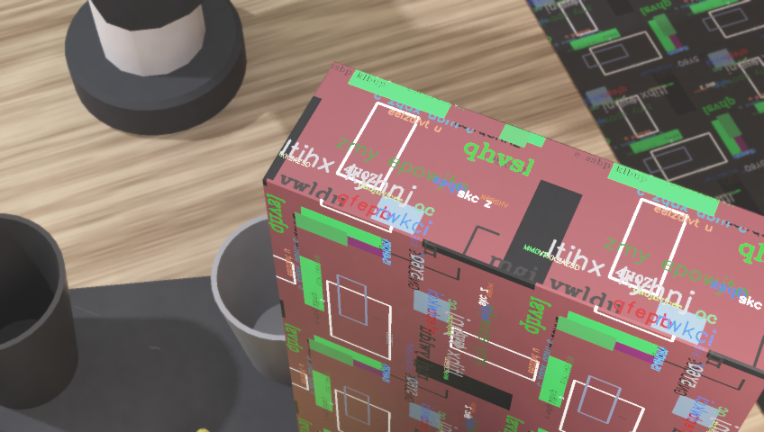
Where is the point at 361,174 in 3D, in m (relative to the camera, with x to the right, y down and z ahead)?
(-0.007, -0.015, 0.453)

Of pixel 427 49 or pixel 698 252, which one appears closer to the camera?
pixel 698 252

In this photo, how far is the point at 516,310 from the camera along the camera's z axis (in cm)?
45.0

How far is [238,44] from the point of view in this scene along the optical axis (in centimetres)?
83.6

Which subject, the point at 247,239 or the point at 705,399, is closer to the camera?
the point at 705,399

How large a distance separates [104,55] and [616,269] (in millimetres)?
487

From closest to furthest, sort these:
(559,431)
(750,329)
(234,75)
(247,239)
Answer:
(750,329), (559,431), (247,239), (234,75)

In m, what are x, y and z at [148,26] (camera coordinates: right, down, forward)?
(-0.137, -0.111, 0.756)

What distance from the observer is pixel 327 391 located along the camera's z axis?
58.7 centimetres

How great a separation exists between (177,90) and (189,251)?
4.09 inches

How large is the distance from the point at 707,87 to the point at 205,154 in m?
0.977

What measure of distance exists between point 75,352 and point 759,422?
39.0 centimetres

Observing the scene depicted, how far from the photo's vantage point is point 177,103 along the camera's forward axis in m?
0.812

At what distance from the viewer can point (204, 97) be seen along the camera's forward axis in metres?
0.820

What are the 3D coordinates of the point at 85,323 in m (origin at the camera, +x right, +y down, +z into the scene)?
(-0.175, 0.064, 0.763)

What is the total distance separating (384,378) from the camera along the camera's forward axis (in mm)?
547

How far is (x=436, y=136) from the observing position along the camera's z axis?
462 mm

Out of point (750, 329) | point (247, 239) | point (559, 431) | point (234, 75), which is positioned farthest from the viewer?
point (234, 75)

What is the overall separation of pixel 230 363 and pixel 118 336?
0.226ft

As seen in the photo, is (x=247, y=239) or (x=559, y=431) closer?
(x=559, y=431)

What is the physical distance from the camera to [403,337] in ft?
1.662

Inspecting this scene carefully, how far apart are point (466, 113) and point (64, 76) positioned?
469mm

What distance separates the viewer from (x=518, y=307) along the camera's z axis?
448mm
